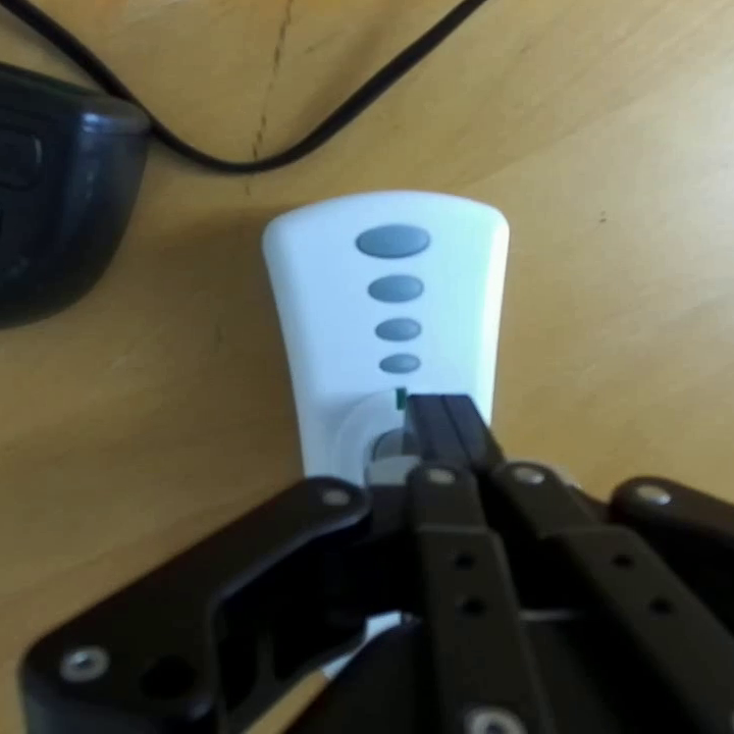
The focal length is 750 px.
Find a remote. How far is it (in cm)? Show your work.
Position in the image: (333, 305)
Endpoints: (287, 355), (499, 316)
Span in the image = sqrt((499 - 287)^2 + (355 - 316)^2) = 216 px
True span: about 5.4 cm
Depth = focal length * true span / span in the image = 750 * 5.4 / 216 = 18.8 cm
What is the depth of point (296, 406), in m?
0.194
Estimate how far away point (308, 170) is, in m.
0.206
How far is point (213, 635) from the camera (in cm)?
9.4
